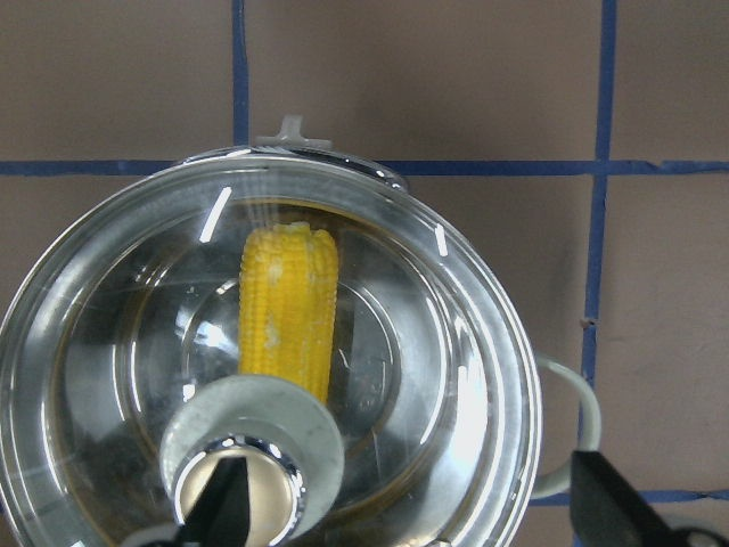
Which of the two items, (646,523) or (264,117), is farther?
(264,117)

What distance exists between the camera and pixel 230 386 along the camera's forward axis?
214 millimetres

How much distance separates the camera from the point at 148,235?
0.855ft

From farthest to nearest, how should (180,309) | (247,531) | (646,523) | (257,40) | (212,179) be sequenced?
(257,40)
(180,309)
(212,179)
(247,531)
(646,523)

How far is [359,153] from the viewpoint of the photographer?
0.36 meters

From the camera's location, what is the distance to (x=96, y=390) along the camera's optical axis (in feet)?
0.98

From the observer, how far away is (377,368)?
33.9 cm

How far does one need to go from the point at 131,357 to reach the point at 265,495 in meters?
0.16

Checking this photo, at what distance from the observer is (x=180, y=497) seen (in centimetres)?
19.1

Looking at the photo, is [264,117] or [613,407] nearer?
[264,117]

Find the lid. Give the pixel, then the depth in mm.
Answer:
(456, 377), 289 mm

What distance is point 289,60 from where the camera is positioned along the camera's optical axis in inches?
13.99

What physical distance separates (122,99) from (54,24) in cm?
6.5

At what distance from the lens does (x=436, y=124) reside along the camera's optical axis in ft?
1.19

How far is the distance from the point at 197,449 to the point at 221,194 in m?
0.12

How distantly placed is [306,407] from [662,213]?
29.2cm

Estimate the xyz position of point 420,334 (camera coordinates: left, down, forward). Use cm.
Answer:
(-3.1, 3.5, 30.9)

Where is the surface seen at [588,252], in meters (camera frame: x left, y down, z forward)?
(-0.157, -0.015, 0.375)
